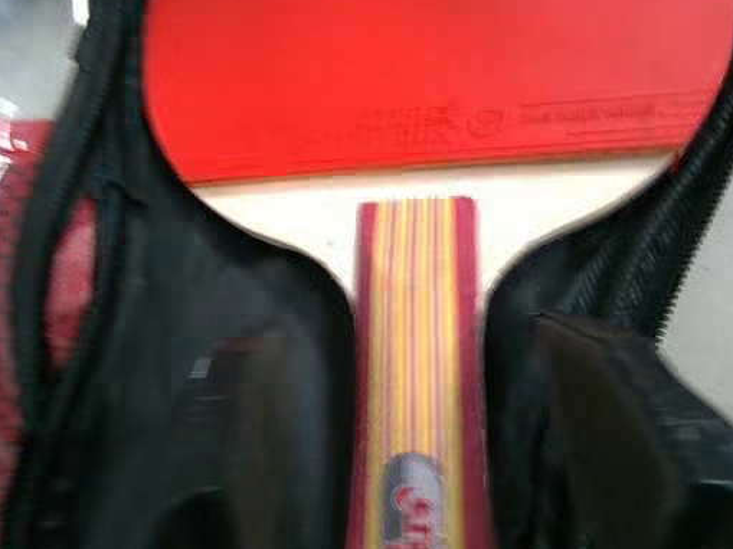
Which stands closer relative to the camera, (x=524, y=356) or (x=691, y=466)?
(x=691, y=466)

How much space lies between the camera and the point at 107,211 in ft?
0.420

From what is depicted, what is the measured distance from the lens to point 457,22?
131mm

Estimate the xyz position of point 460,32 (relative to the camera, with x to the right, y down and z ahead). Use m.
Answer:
(0.021, -0.056, 0.131)

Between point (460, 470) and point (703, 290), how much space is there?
0.213 feet

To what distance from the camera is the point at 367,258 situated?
4.78 inches

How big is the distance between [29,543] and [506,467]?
95 millimetres

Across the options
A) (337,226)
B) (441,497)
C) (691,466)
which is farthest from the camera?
(337,226)

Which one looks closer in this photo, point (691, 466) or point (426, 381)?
point (691, 466)

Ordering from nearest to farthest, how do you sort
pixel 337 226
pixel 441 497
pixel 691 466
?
pixel 691 466 < pixel 441 497 < pixel 337 226

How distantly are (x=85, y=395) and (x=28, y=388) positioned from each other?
0.013m

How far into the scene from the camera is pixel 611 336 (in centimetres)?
9.1

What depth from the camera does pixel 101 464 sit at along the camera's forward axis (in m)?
0.115

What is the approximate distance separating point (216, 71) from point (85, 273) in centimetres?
5.6

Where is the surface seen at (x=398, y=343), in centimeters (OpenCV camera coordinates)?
(0.6, 1.4, 11.3)

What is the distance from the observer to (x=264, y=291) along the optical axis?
0.417 feet

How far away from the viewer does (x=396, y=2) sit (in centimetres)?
13.4

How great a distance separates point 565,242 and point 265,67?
0.262 feet

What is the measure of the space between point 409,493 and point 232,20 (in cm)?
11.6

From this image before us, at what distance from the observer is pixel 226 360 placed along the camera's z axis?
88mm

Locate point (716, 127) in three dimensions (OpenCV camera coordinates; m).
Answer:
(0.073, -0.031, 0.119)

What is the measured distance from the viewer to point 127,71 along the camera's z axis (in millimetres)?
138

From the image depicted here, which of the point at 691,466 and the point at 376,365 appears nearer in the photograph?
the point at 691,466
